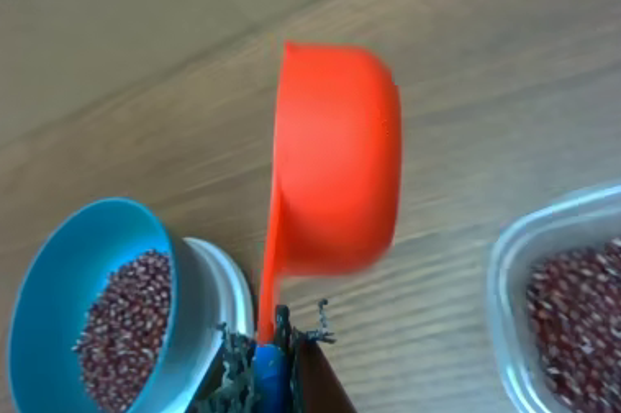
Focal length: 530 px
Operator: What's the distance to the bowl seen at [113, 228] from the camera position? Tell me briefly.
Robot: Estimated at 42 centimeters.
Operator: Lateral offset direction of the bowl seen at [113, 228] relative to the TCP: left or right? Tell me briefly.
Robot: I'd say left.
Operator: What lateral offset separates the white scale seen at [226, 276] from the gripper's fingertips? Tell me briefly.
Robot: Maybe 5 centimeters to the left.
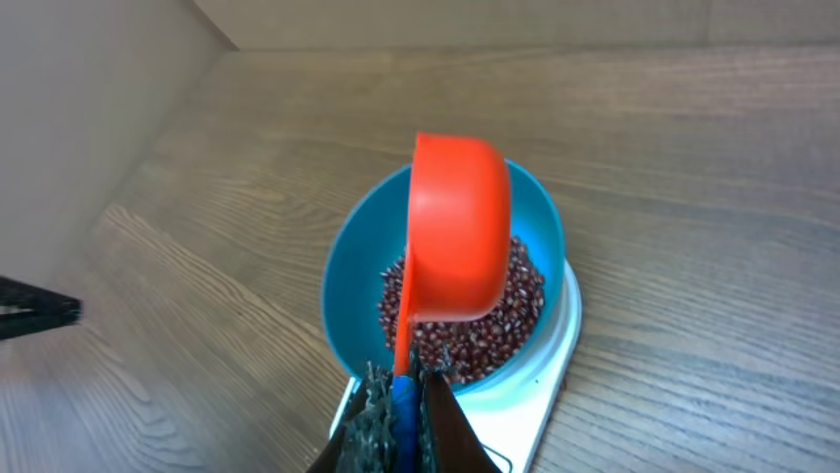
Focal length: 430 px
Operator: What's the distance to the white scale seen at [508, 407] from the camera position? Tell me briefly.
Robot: Estimated at 28 centimeters.
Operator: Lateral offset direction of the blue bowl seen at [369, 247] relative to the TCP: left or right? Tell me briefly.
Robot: I'd say left.
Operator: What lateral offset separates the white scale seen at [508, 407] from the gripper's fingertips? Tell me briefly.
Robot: Maybe 6 centimeters to the right.
